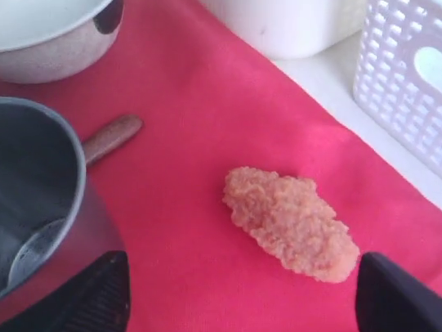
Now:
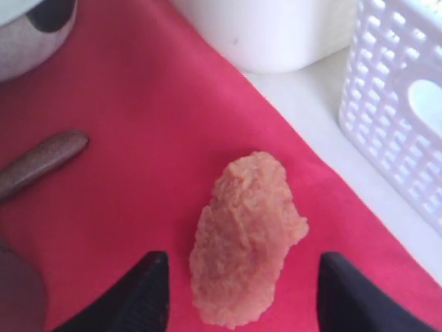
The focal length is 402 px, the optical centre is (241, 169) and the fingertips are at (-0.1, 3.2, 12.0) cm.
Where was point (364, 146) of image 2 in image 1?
[377, 114]
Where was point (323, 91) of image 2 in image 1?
[338, 71]
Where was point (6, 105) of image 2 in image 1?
[70, 97]
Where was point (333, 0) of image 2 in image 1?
out of view
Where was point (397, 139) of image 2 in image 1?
[406, 102]
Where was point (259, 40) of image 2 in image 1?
[284, 29]
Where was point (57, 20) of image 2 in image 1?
[112, 23]
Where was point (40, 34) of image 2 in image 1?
[100, 35]
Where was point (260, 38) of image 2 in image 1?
[284, 28]
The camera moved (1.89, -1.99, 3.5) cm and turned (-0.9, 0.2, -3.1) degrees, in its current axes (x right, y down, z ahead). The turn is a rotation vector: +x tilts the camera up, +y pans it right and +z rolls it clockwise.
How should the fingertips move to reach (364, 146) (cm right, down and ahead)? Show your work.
Same point in image 1: (377, 114)
Lens distortion: small
Without the rotation = (377, 114) rotated by (0.9, -0.2, 3.1) degrees = (379, 115)
Disparity in y = 115 − 146 = -31 px
Pixels from centre = 115 − 169 = -54 px
Depth = (focal length × move down − pixels from centre × move ahead) / disparity = (402 × (-1.99) − (-54) × 3.5) / (-31) = (-799.98 − (-189)) / (-31) = -610.98 / (-31) = 19.7 cm
Right of the camera = (x − centre x) × depth / focal length = (364 − 241) × 19.7 / 402 = 6.0 cm
Down from the camera = (y − centre y) × depth / focal length = (146 − 169) × 19.7 / 402 = -1.1 cm
From the fingertips = (right, down, depth) − fingertips = (6.0, -1.1, 19.7) − (-0.1, 3.2, 12.0) = (6.1, -4.3, 7.7) cm
If I closed now, would that point be between the fingertips? no
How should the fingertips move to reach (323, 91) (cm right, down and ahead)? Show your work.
Same point in image 1: (338, 71)
Lens distortion: small
Without the rotation = (338, 71) rotated by (0.9, -0.2, 3.1) degrees = (342, 70)
Disparity in y = 70 − 91 = -21 px
Pixels from centre = 70 − 169 = -99 px
Depth = (focal length × move down − pixels from centre × move ahead) / disparity = (402 × (-1.99) − (-99) × 3.5) / (-21) = (-799.98 − (-346.5)) / (-21) = -453.48 / (-21) = 21.6 cm
Right of the camera = (x − centre x) × depth / focal length = (323 − 241) × 21.6 / 402 = 4.4 cm
Down from the camera = (y − centre y) × depth / focal length = (91 − 169) × 21.6 / 402 = -4.2 cm
From the fingertips = (right, down, depth) − fingertips = (4.4, -4.2, 21.6) − (-0.1, 3.2, 12.0) = (4.5, -7.4, 9.6) cm
If I closed now, would that point be between the fingertips? no
